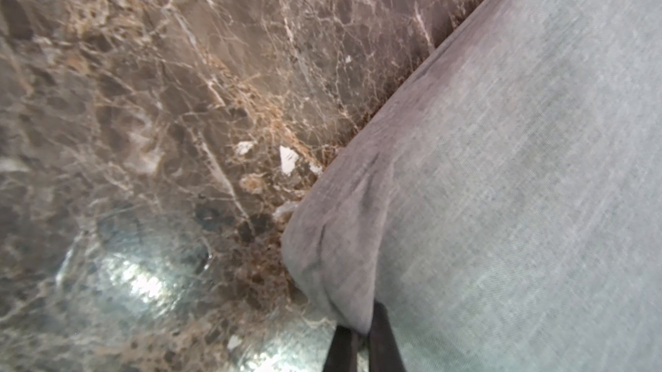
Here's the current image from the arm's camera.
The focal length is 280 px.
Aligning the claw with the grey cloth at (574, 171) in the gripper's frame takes 3.6 inches to the right and 1.2 inches up.
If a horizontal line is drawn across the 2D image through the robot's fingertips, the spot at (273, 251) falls above it.
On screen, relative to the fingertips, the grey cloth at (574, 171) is higher.
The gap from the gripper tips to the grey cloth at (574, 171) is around 4.1 inches.
